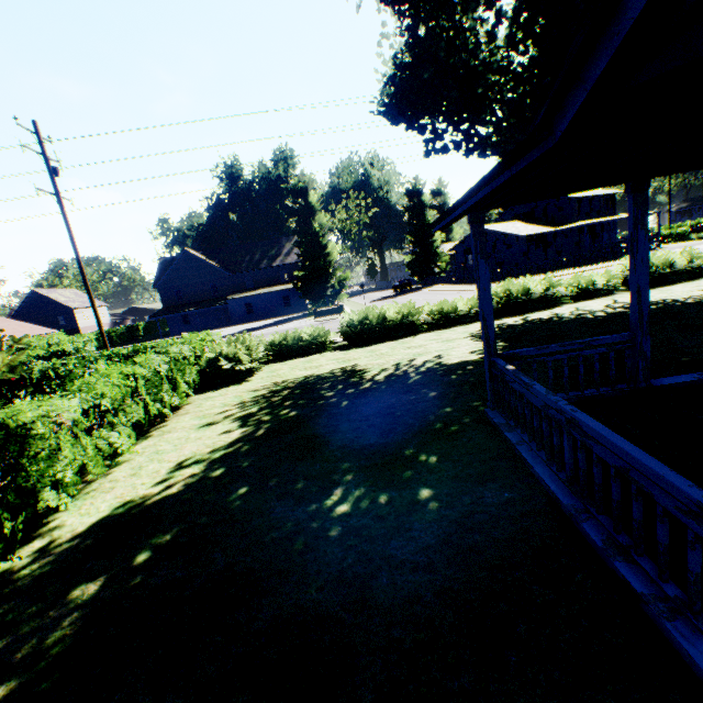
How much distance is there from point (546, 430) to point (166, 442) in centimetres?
794

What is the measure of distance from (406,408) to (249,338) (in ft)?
33.6

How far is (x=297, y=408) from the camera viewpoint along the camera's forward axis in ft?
29.5

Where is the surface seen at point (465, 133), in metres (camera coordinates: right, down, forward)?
(3.63, -6.95, 11.21)

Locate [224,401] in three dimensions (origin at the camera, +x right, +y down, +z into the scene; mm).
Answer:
(-3917, 1543, 10852)

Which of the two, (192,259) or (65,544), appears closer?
(65,544)

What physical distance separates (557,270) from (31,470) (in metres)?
39.9

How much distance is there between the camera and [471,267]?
48156 millimetres

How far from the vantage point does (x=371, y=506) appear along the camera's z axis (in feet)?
15.1

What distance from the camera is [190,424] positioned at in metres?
9.26

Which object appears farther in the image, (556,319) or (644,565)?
(556,319)

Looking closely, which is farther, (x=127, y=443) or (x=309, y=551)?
(x=127, y=443)

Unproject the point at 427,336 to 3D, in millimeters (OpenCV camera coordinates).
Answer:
(3275, -636, 15078)

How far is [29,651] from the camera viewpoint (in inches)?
133

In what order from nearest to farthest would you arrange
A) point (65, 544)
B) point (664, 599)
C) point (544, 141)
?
point (544, 141)
point (664, 599)
point (65, 544)

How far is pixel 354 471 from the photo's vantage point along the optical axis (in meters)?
5.51

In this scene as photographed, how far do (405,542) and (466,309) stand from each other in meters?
14.3

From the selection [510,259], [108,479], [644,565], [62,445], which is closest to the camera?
[644,565]

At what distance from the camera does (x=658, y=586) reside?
2.70 m

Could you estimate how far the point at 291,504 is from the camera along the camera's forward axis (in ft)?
16.3

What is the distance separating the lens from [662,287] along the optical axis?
649 inches

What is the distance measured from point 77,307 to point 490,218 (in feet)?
279

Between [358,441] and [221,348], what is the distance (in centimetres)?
856
